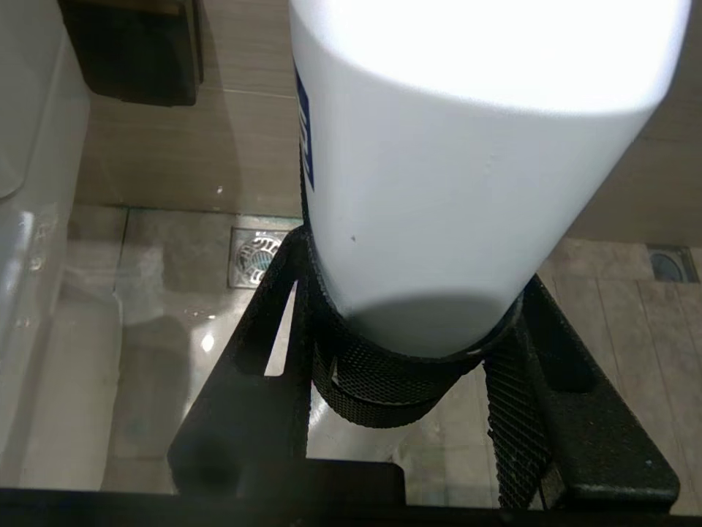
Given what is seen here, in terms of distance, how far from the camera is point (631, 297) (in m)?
0.83

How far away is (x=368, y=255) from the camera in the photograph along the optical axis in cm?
7.1

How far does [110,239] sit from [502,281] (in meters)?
0.75

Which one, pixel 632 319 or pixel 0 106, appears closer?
pixel 0 106

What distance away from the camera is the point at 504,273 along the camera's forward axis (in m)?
0.07

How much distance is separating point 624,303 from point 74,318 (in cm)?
84.3

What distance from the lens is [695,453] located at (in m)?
0.73

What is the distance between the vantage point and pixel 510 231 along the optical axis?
0.06m

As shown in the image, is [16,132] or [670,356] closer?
[16,132]

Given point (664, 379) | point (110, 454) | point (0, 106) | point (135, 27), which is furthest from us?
point (664, 379)

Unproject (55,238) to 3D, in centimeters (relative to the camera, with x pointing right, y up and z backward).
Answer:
(-19.1, 1.6, -30.4)

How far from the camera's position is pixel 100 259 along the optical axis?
2.290 feet

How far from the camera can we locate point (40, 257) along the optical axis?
0.920 ft

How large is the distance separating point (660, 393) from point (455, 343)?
855 millimetres

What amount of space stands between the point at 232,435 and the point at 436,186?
0.155 feet

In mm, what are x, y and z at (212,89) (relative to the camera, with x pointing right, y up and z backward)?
(-152, 190, -515)

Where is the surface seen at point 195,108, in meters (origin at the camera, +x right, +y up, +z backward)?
(-0.179, 0.178, -0.542)

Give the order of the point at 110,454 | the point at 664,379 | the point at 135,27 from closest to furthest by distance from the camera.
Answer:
the point at 135,27 < the point at 110,454 < the point at 664,379

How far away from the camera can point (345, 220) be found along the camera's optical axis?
0.07 metres

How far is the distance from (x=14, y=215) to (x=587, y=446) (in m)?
0.30

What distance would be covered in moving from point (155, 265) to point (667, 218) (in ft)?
2.77

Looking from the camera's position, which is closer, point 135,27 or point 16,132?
point 16,132

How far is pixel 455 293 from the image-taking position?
72 millimetres
